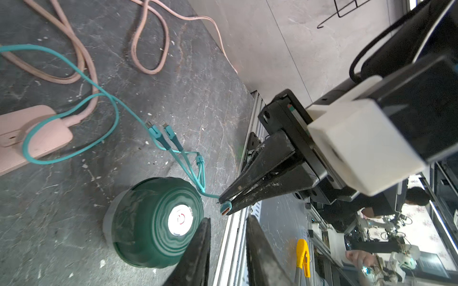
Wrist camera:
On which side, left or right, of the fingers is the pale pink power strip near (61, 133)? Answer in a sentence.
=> Relative to the gripper, the pale pink power strip near (61, 133) is on the left.
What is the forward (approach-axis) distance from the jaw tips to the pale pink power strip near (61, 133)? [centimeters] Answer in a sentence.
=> Depth-wise, along the approach, the pale pink power strip near (61, 133) lies in front of the fingers by 9.5 centimeters.
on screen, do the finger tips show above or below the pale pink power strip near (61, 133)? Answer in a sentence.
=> The finger tips appear below the pale pink power strip near (61, 133) in the picture.
